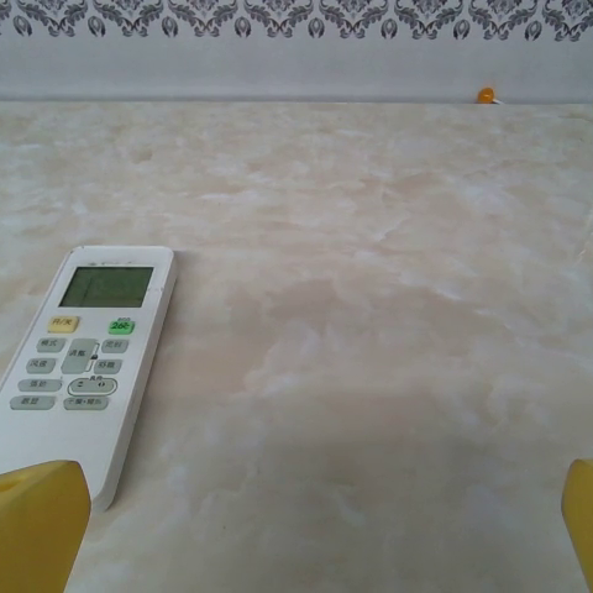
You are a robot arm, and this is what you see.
whats the distance gripper tips -> the white remote at pixel <66, 402>
[cm] Roughly is fine.

14 cm

